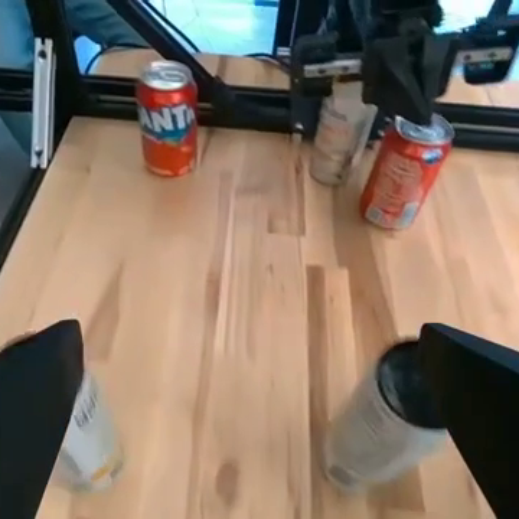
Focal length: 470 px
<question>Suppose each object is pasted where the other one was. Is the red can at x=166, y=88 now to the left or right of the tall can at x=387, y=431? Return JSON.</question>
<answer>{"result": "right"}</answer>
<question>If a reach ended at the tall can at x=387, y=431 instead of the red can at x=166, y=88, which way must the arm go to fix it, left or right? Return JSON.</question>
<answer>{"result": "left"}</answer>
